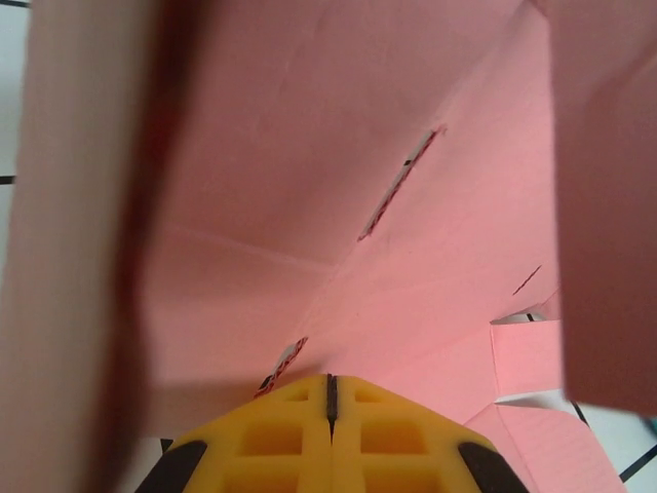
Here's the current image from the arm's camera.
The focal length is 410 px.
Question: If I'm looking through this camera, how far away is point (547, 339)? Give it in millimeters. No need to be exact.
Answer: 205

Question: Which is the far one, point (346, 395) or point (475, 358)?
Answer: point (475, 358)

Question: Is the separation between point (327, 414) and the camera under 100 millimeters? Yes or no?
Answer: Yes

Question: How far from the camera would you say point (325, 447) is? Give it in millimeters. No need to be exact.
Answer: 63

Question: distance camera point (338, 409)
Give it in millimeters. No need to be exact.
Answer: 75

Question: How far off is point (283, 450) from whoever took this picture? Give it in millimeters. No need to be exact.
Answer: 73

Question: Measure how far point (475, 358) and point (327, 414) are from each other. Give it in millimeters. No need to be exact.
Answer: 148

